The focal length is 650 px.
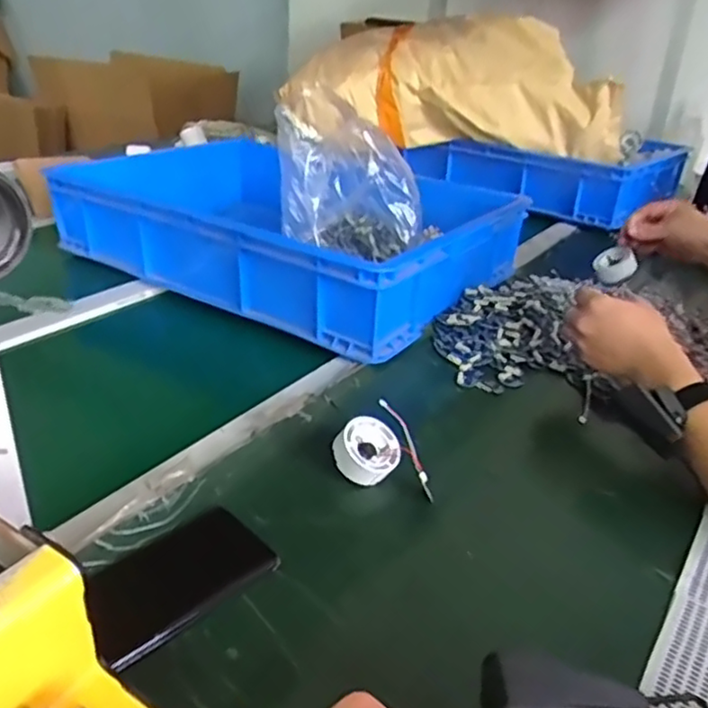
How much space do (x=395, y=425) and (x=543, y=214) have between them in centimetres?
82.9

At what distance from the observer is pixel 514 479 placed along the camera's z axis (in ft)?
1.971

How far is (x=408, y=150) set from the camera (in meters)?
1.404

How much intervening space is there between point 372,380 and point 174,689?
0.381 m

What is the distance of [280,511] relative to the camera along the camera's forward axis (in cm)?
52.3

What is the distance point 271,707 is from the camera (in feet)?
1.243

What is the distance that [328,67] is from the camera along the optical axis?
4.346 feet

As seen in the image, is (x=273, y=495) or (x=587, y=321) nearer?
(x=273, y=495)

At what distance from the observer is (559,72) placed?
1294mm

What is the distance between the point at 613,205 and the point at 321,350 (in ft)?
2.515

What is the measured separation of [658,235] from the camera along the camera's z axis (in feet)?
2.928

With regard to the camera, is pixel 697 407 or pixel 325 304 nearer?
pixel 697 407

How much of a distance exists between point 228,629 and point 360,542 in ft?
0.399

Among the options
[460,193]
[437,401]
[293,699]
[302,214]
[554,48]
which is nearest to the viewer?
[293,699]

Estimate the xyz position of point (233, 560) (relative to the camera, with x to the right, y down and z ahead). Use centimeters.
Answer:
(-9.0, 15.5, 48.8)

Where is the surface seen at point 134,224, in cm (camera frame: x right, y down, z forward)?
(-29.4, -17.4, 88.0)

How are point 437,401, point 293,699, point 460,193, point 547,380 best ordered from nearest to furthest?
point 293,699 → point 437,401 → point 547,380 → point 460,193

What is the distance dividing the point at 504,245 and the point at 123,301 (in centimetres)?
53.8

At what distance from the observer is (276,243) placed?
0.736 meters

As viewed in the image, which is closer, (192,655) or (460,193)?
(192,655)

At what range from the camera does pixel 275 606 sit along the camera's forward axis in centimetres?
43.8

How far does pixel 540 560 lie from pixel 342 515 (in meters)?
0.185

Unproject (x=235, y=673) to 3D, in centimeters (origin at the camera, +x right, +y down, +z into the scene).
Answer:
(-7.3, 19.5, 39.7)
